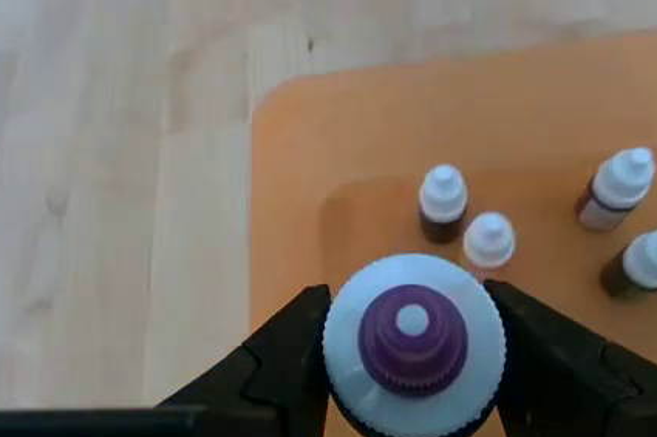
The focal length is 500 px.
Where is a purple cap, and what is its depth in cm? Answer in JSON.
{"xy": [410, 332], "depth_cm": 7.6}
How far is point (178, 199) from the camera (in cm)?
23.6
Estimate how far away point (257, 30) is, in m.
0.268
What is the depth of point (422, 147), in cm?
22.7
